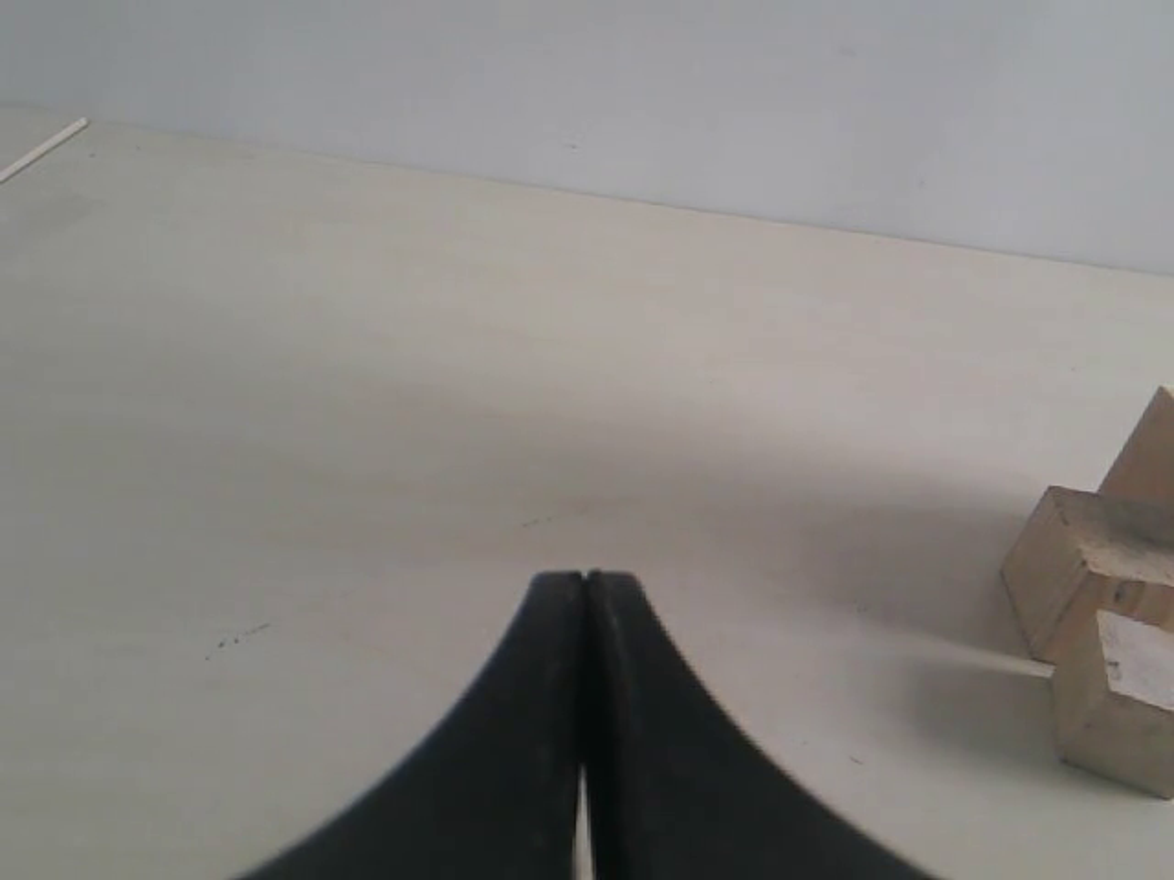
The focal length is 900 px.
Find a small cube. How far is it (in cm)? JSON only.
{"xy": [1114, 673], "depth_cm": 30.1}
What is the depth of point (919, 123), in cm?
64.0
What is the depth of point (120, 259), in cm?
52.4
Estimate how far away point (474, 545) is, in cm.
37.0
